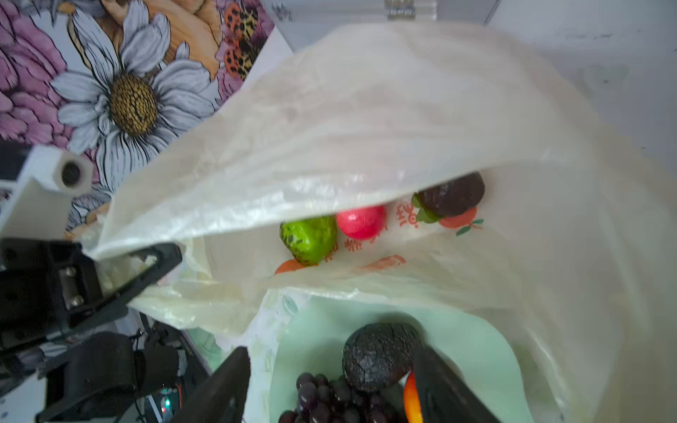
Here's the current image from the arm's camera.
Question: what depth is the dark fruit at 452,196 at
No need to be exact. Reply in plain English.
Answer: Roughly 23 cm from the viewpoint.

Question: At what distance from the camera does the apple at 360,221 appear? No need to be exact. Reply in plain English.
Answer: About 26 cm from the camera.

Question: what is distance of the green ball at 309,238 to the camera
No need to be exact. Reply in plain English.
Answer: Around 28 cm.

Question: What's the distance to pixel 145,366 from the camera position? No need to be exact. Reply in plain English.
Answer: Approximately 34 cm.

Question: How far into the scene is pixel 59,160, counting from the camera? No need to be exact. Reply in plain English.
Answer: 18 cm from the camera.

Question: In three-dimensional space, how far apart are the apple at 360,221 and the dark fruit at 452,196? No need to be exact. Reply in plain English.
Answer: 9 cm

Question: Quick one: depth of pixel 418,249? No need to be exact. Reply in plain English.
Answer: Its depth is about 27 cm.

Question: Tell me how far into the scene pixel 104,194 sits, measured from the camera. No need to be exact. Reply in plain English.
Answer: The camera is 49 cm from pixel 104,194.

